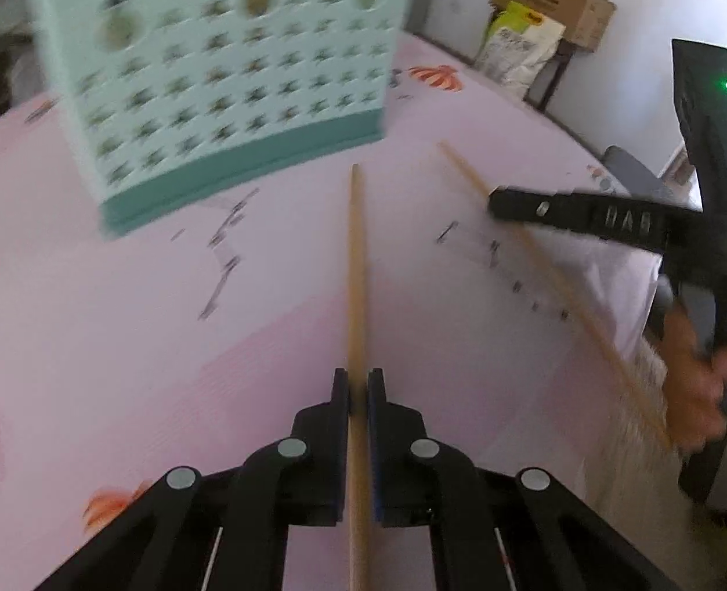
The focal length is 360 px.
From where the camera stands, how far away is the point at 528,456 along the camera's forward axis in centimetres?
12.3

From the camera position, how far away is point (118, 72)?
9.4 cm

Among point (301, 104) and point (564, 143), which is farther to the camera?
point (564, 143)

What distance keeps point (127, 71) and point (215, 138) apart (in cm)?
6.0

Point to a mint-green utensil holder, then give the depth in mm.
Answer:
(219, 69), 124 mm

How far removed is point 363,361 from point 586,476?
114 millimetres

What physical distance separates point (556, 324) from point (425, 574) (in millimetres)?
131

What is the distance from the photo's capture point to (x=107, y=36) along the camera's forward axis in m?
0.08

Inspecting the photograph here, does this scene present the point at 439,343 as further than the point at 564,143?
No

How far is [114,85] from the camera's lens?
0.10m

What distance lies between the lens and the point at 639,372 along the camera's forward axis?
0.510 ft

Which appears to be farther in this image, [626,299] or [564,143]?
[564,143]

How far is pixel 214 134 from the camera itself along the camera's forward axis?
0.494 ft

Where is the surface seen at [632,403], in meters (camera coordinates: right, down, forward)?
(0.143, 0.058, 0.143)

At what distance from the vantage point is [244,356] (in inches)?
5.08

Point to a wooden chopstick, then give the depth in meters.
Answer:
(356,272), 0.159 meters

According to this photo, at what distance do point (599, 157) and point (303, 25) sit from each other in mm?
1794

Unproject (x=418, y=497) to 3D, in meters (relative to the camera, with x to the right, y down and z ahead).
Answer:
(0.012, 0.044, 0.068)

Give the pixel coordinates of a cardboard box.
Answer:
(555,11)

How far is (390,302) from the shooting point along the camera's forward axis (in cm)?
15.3
